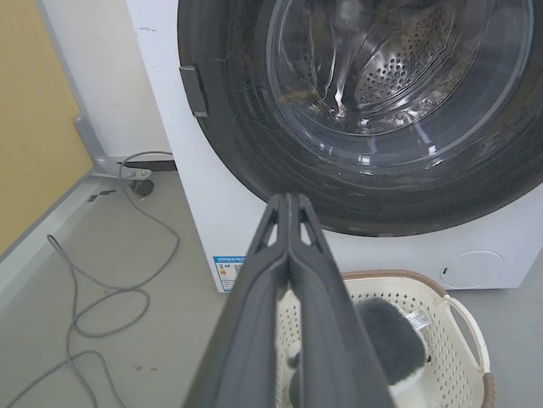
Prompt: What's the depth of the spot at pixel <18, 395> in this frame, in centimeters?
Response: Around 62.3 cm.

Prompt: Please tell me the depth of the spot at pixel <361, 165> as seen from the camera. Report lengths in centimeters.
Response: 47.3 cm, roughly.

Prompt: Need to know the nearer one: the spot at pixel <493, 119> or the spot at pixel <353, 267>.
Response: The closer one is the spot at pixel <493, 119>.

Prompt: Tell me the distance from the viewpoint to the spot at pixel <111, 184>. Report lengths in centimeters.
Response: 116.0 cm or so.

Prompt: Which is farther from the spot the photo was taken from, the spot at pixel <535, 46> or the spot at pixel <87, 97>?
Response: The spot at pixel <87, 97> sits farther back.

